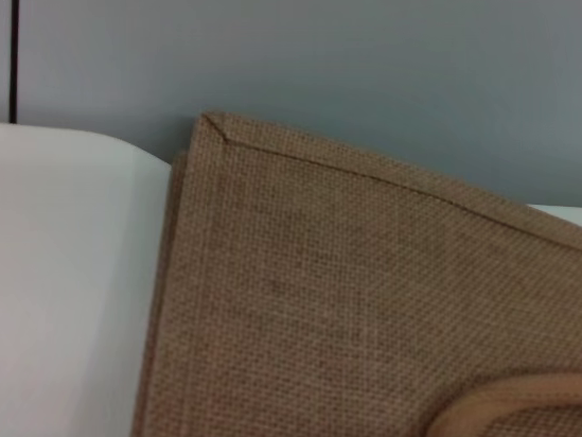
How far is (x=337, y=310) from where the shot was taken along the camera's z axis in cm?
32.2

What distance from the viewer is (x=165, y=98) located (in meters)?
0.355

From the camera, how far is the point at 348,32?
0.327 metres

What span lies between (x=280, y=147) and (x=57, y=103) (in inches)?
4.84

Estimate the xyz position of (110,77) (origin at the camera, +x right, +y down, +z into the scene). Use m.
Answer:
(-0.095, -0.074, 0.343)

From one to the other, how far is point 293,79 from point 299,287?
11.4cm

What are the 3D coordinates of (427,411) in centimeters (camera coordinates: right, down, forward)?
(6.5, 9.1, 30.8)

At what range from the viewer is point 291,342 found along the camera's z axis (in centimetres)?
30.4

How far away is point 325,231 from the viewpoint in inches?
13.59

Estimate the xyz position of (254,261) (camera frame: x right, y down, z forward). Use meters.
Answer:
(-0.018, 0.021, 0.321)

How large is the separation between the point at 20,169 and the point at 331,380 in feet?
0.610

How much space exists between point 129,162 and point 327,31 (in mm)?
125

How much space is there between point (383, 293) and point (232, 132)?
12.0 centimetres

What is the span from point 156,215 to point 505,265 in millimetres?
199

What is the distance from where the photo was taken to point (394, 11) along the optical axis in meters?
0.319

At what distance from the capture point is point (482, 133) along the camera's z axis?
0.389m

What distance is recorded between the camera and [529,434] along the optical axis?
32.1 centimetres

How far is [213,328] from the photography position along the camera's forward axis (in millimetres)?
297
